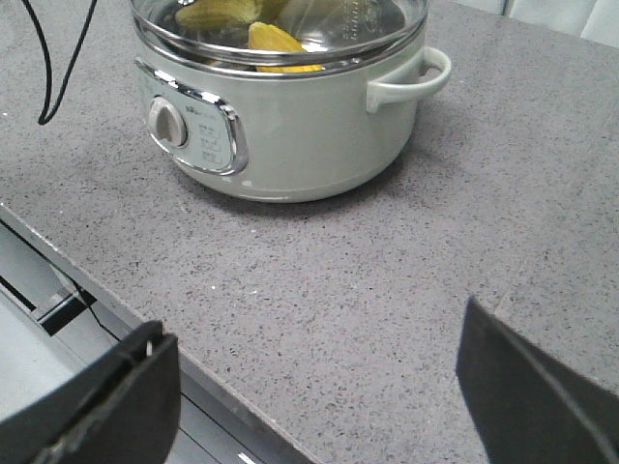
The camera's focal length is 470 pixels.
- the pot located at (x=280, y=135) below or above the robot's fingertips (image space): above
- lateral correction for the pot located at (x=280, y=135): left
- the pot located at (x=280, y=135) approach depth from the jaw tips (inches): 9.7
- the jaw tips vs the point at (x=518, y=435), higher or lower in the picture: higher
